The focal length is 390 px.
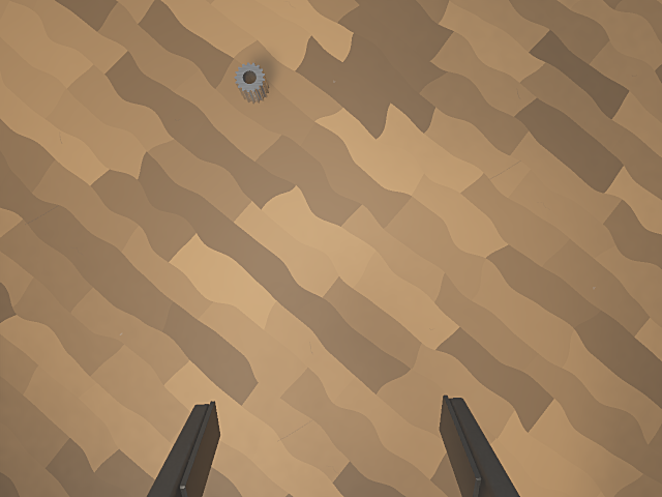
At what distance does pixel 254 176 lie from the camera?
0.355 metres

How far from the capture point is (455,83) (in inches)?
14.15

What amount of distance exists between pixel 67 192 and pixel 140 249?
0.281ft

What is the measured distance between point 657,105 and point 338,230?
31.5 cm

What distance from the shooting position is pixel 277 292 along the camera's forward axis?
1.142ft

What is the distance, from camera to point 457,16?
0.363 meters

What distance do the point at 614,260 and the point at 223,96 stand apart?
385 millimetres

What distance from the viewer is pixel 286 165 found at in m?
0.355

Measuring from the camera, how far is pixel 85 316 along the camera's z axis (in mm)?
347

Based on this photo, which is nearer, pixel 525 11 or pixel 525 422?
pixel 525 422

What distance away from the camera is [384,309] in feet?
1.137

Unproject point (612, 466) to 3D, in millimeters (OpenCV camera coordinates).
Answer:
(245, 189, 337)

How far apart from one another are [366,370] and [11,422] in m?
0.316

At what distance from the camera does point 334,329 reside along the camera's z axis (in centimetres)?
34.6

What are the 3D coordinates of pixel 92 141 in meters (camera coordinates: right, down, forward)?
(-0.220, -0.099, 0.358)
